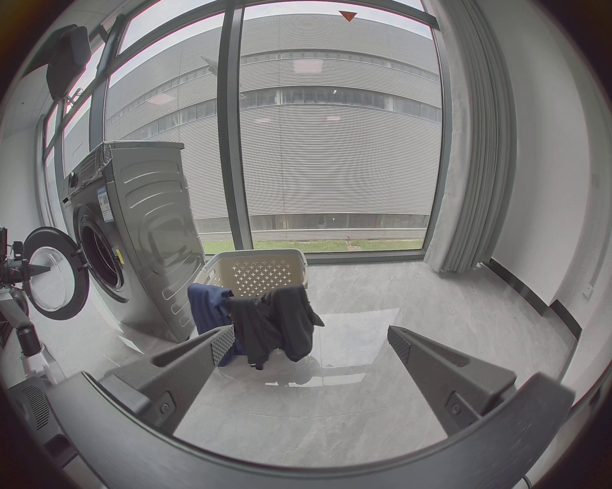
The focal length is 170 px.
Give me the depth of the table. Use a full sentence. I can't find the table in this picture.
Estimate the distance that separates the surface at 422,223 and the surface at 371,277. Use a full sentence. The straight-line distance between the surface at 422,223 and the surface at 371,277 is 0.669 m.
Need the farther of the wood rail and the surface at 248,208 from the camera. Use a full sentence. I don't see the wood rail anywhere in the frame.
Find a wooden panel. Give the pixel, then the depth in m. I can't tell, because I don't see any wooden panel.
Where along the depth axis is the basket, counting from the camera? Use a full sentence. Relative to the camera, the basket sits at a depth of 0.705 m.
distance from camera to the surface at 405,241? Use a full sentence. From where the picture was taken, the surface at 405,241 is about 1.254 m away.
